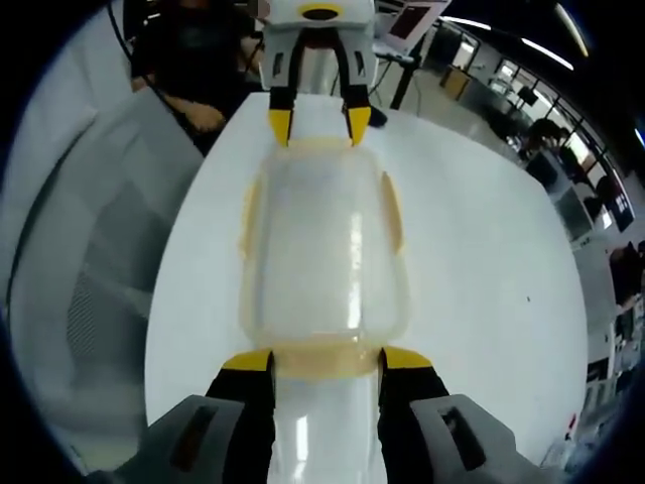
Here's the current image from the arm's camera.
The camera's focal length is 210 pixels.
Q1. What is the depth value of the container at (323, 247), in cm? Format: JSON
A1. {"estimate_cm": 19.9}

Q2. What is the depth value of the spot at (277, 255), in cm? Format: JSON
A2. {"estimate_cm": 19.6}

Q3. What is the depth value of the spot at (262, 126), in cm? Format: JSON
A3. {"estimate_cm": 34.0}

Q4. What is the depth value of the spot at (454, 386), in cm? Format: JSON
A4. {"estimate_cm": 18.4}

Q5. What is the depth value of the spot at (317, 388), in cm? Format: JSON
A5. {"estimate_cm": 17.4}

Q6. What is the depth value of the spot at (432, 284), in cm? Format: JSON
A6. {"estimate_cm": 24.2}

